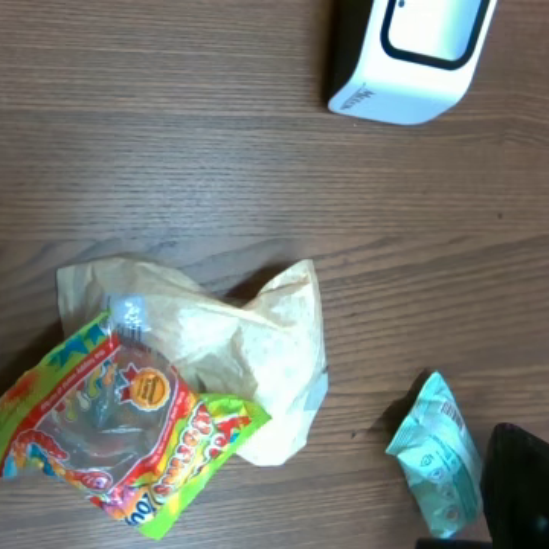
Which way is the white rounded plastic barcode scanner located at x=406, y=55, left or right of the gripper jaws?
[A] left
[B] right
B
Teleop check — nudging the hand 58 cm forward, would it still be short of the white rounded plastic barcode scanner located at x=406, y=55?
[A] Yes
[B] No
B
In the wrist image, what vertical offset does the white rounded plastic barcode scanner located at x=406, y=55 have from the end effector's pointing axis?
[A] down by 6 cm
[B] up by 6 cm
B
